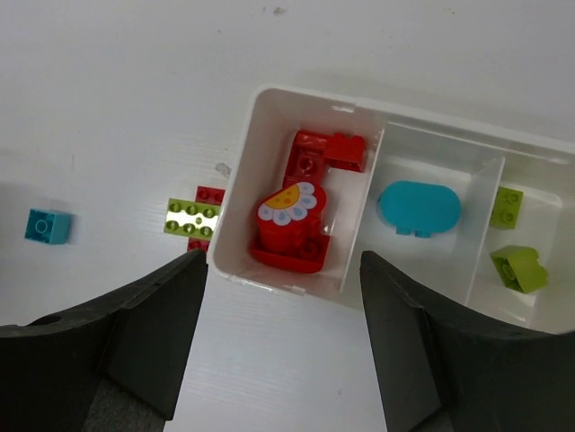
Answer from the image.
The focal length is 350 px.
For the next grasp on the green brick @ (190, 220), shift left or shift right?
left
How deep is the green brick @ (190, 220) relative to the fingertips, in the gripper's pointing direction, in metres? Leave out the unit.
0.112
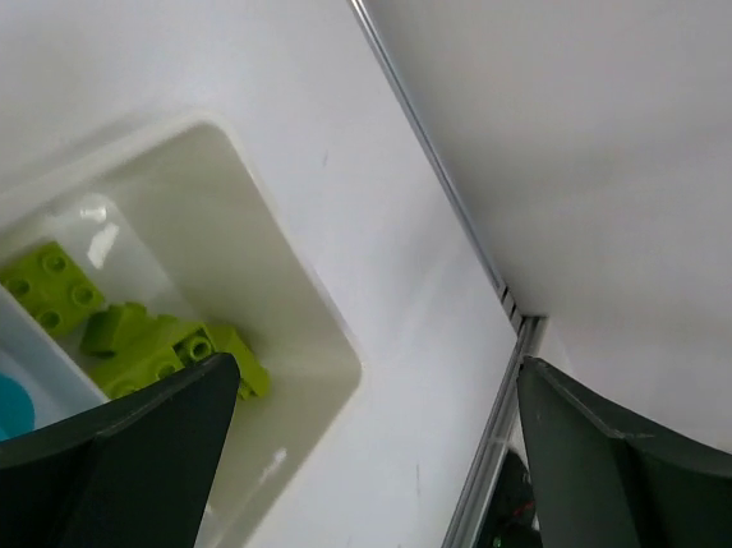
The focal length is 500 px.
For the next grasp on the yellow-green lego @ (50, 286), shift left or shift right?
left
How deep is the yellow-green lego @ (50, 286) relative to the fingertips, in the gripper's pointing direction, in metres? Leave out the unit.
0.050
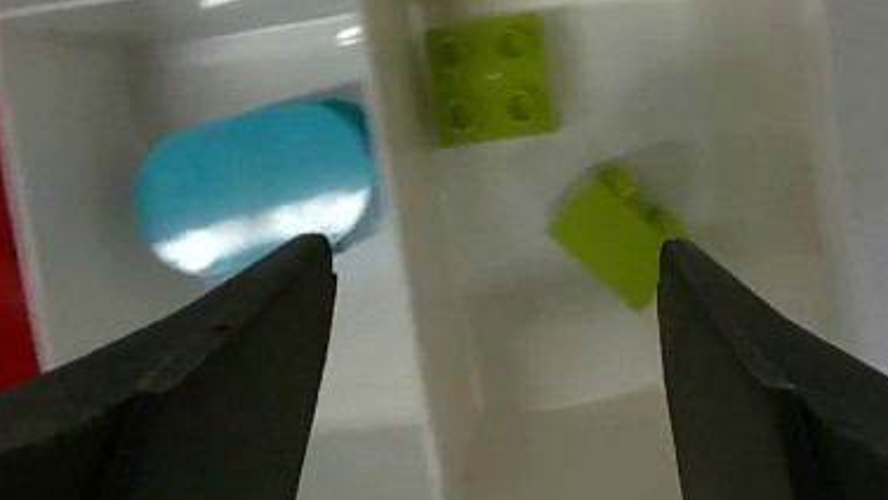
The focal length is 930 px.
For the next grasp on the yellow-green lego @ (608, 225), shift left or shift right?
right
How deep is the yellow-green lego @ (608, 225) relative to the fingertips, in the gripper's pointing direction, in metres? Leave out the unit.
0.051
